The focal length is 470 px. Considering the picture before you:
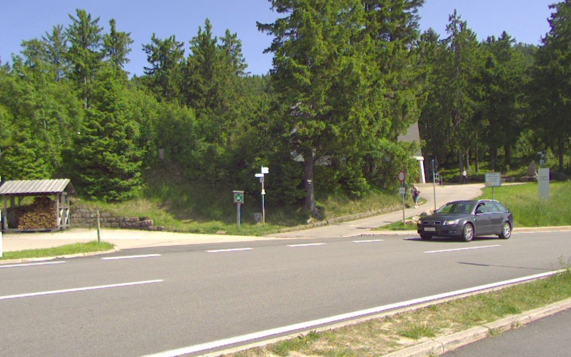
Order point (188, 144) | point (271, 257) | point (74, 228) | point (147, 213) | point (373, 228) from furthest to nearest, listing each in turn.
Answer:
1. point (188, 144)
2. point (147, 213)
3. point (74, 228)
4. point (373, 228)
5. point (271, 257)

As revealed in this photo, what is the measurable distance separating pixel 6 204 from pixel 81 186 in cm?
451

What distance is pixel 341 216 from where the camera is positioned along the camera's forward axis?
2843 cm

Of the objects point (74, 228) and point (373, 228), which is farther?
point (74, 228)

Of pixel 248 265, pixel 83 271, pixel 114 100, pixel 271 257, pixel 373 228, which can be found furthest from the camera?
pixel 114 100

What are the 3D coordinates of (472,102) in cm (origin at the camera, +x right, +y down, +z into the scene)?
(2432, -951, 6537)

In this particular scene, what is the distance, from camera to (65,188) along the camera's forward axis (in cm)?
2642

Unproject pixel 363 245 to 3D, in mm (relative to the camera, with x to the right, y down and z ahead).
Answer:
(2172, 1850, 13563)

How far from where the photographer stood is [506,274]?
8.88 m

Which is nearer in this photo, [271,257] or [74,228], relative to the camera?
[271,257]

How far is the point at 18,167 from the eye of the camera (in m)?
27.7

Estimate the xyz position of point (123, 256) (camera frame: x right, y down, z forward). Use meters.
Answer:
(-3.72, 1.72, 10.28)

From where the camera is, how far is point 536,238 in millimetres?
16827

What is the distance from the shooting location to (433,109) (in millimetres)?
67543

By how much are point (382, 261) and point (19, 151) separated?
25.7m

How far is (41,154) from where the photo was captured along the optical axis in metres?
29.1

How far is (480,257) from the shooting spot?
451 inches

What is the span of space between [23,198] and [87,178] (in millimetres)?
4085

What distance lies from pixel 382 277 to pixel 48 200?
71.7ft

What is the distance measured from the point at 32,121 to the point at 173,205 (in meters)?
10.9

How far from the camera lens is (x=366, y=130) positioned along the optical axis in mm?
25199

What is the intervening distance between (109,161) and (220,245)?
17.1m

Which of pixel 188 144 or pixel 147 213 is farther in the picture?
pixel 188 144
